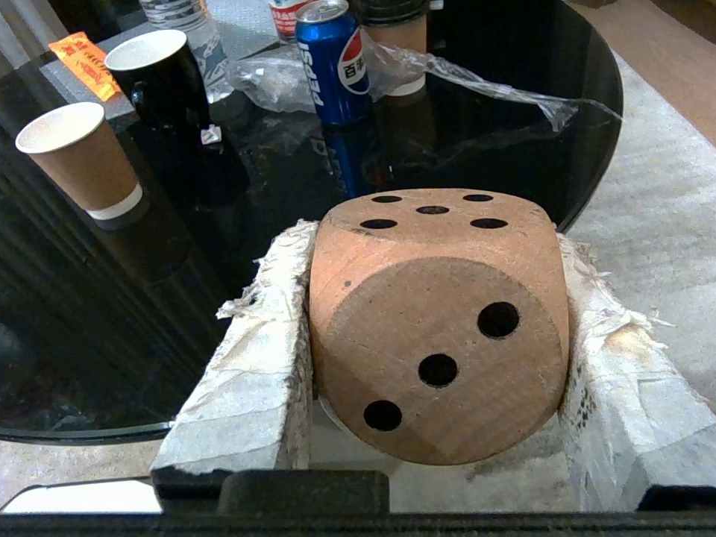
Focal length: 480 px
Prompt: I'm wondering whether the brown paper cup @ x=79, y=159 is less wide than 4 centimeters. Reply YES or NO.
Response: NO.

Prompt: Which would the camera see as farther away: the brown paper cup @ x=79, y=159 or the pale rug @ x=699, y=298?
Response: pale rug

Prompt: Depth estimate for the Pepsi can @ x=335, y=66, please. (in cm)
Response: 49.5

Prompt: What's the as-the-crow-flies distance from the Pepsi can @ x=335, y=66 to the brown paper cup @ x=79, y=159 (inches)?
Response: 10.3

